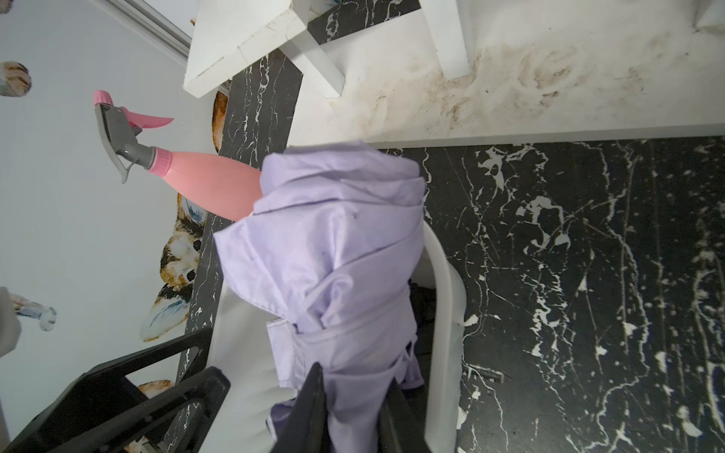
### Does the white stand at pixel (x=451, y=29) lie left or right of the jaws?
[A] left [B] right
B

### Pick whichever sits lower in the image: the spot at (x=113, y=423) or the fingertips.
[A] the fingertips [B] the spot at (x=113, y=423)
B

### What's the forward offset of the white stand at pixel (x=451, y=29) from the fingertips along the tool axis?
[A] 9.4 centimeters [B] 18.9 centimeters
B

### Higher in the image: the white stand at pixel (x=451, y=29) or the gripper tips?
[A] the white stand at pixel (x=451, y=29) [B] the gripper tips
A

